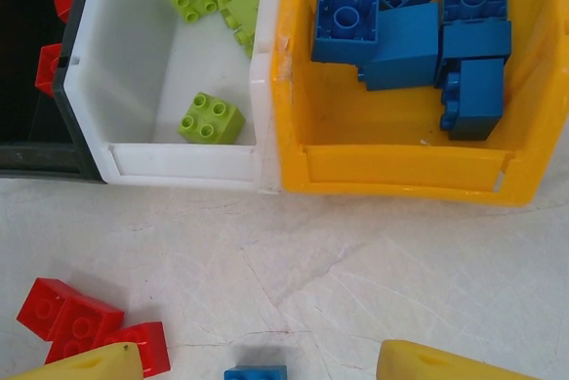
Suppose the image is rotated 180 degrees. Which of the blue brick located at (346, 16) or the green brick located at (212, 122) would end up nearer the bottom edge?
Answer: the blue brick
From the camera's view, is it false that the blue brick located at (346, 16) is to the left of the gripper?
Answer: yes
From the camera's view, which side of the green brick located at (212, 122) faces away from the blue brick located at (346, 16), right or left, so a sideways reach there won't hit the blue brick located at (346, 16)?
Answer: left
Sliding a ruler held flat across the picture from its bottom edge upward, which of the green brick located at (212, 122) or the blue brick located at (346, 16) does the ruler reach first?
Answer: the green brick
